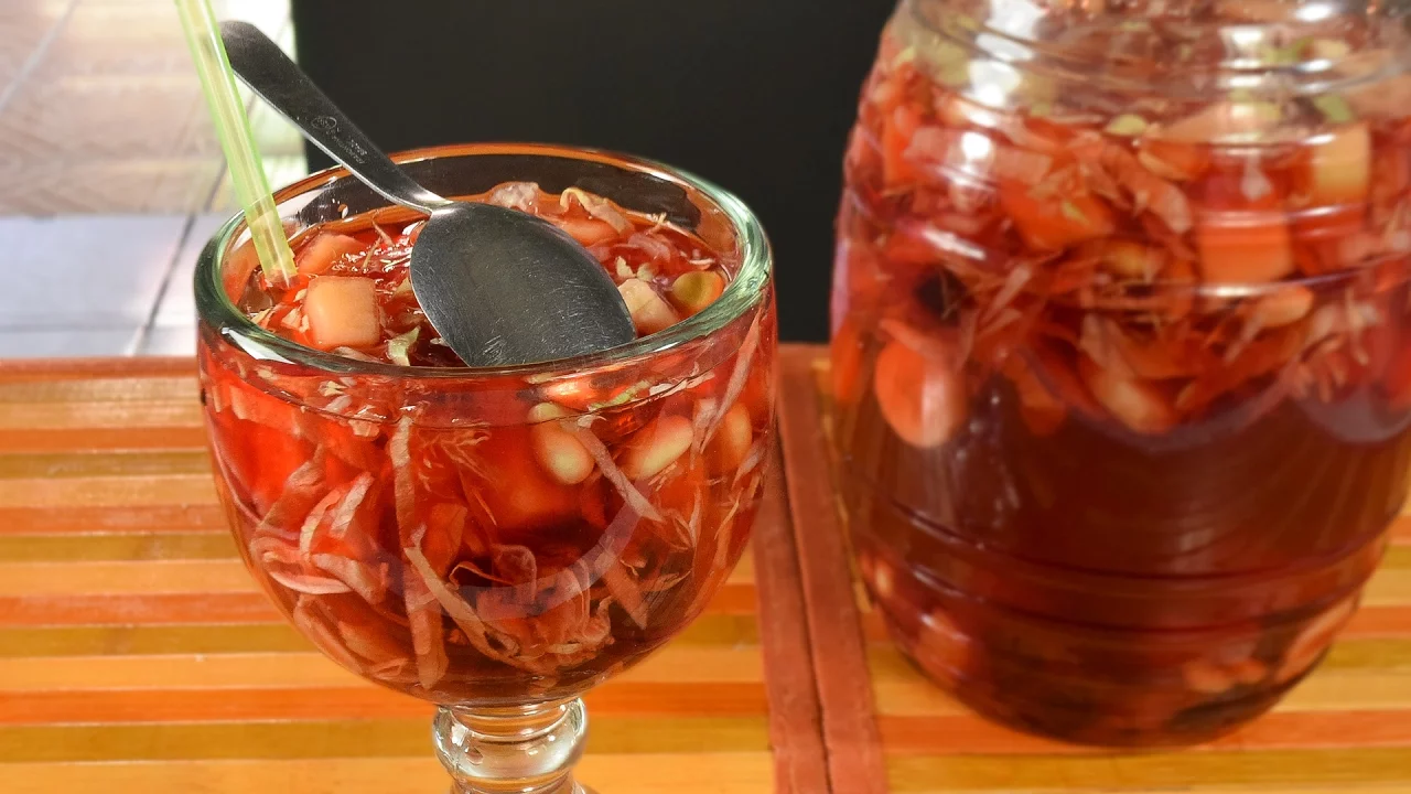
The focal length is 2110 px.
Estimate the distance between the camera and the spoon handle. 44.9 cm.
